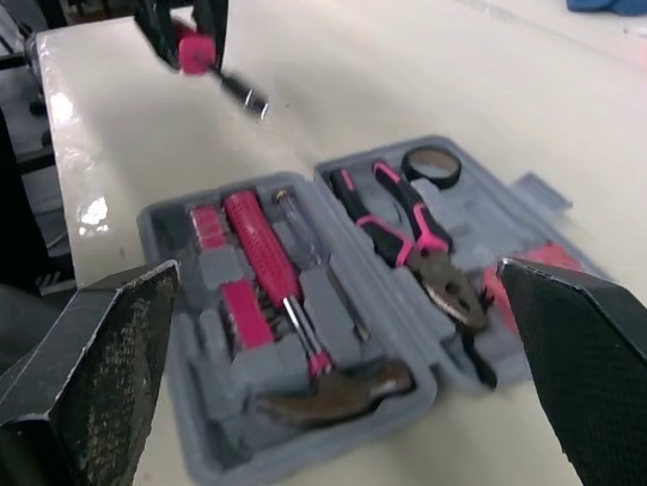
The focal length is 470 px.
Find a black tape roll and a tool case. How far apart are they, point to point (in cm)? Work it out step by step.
Black tape roll: pixel (433, 163), depth ≈ 35.3 cm
Tool case: pixel (239, 449), depth ≈ 20.8 cm
Offset in the image plane ≈ 20.1 cm
Depth offset = 35.3 - 20.8 = 14.5 cm
Total distance = √(offset in the image plane² + depth offset²) = √(20.1² + 14.5²) = 24.8 cm
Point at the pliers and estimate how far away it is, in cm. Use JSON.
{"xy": [422, 253], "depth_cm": 28.7}
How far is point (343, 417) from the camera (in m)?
0.214
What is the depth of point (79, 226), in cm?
33.5
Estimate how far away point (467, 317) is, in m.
0.248
